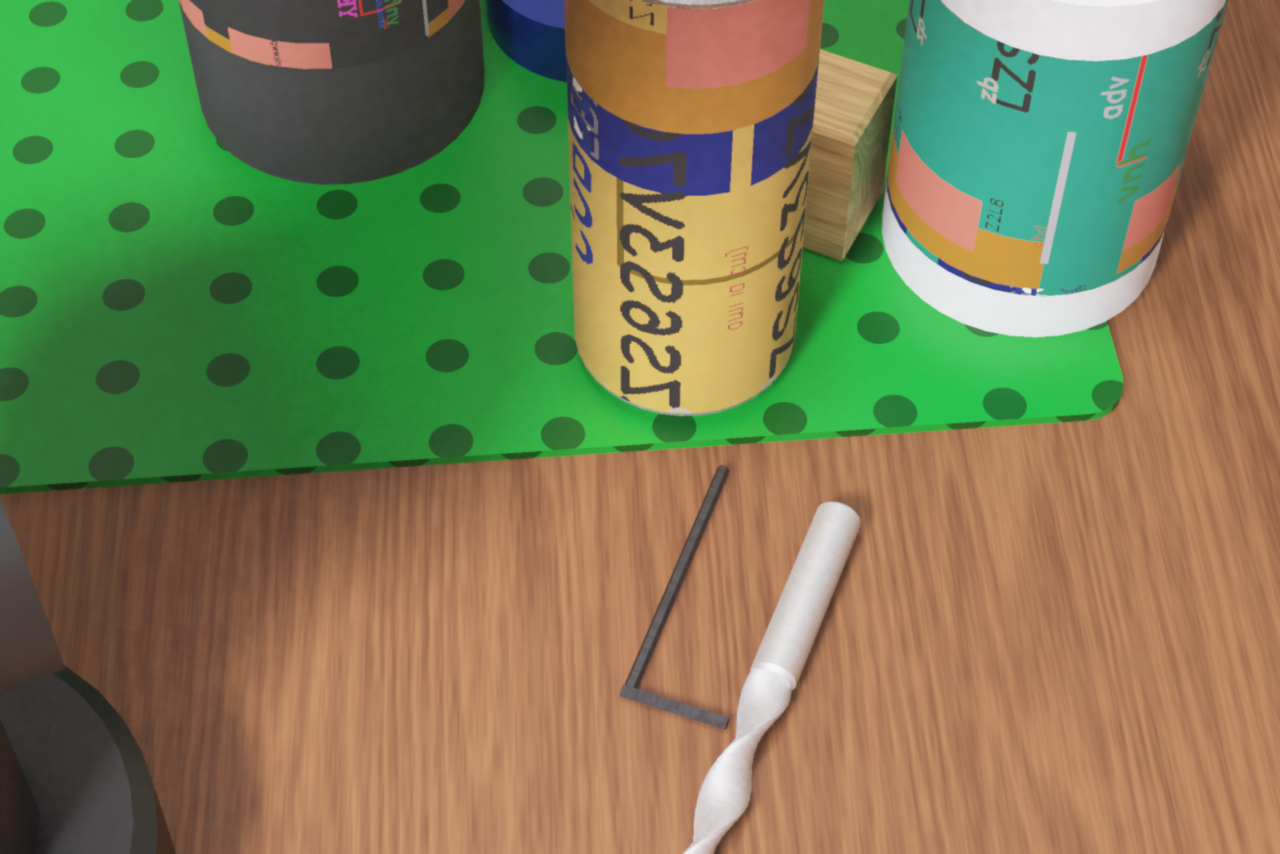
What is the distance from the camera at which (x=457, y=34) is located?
1.844 feet

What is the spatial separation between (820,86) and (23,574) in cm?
27.0

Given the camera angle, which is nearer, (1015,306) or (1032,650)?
(1032,650)

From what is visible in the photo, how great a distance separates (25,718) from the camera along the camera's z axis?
441 millimetres

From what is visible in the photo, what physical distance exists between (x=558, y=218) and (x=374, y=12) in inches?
2.81

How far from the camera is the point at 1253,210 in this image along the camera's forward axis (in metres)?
0.574

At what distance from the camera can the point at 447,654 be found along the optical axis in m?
0.492

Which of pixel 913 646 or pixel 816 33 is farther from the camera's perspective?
pixel 913 646

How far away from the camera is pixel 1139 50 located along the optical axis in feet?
1.552

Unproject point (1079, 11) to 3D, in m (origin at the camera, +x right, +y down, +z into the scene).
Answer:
(0.091, -0.086, 0.463)

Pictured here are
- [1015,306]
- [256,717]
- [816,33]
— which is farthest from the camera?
[1015,306]

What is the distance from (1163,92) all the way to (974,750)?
14.8 centimetres

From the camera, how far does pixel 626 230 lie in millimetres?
480

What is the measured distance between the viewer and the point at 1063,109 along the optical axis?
0.485 m

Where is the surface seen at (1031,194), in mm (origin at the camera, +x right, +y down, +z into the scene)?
(89, -53, 507)

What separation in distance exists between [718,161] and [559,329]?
99mm

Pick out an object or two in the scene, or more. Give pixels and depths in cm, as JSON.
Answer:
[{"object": "hex key", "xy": [664, 612], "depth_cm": 49.5}]

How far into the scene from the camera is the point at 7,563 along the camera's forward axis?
12.72 inches
